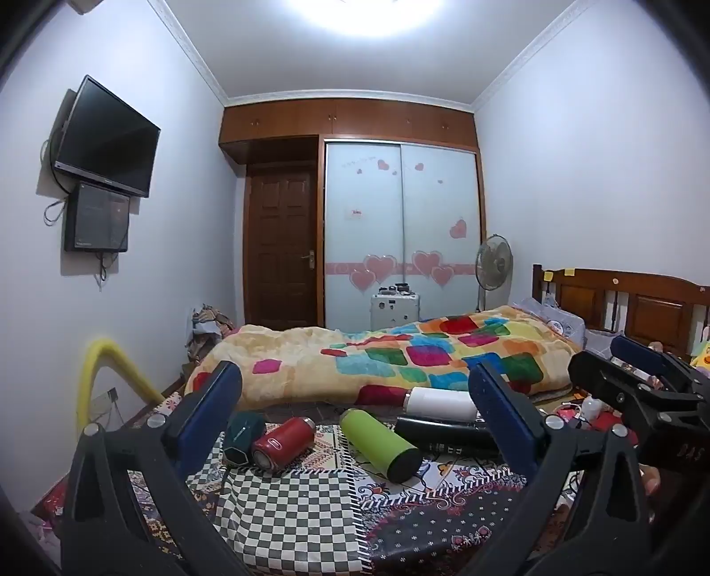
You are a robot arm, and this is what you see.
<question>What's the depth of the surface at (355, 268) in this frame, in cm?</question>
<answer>238.0 centimetres</answer>
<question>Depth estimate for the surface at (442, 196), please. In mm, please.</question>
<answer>2354 millimetres</answer>
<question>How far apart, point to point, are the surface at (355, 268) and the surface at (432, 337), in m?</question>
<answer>1.330 metres</answer>
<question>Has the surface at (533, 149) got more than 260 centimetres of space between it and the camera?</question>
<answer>no</answer>
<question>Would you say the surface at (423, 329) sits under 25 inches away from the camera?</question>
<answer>no</answer>
